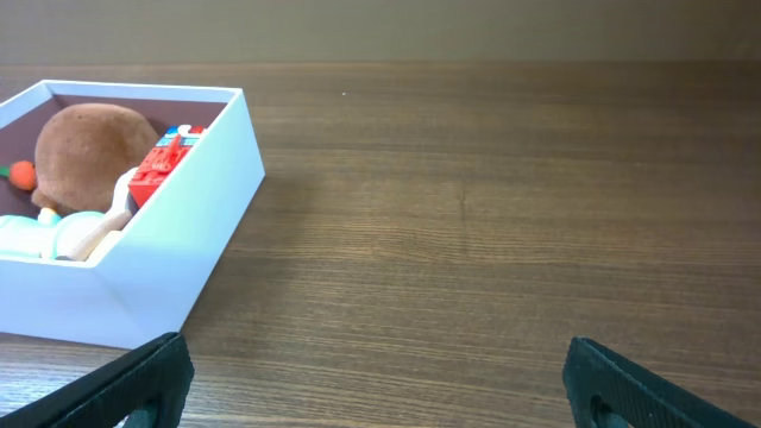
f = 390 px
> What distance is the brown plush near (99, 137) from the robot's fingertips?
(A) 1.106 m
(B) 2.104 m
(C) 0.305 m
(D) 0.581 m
(C)
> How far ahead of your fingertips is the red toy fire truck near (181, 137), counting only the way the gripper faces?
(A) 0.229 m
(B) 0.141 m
(A)
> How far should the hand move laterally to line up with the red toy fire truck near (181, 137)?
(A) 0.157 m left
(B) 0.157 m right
(A)
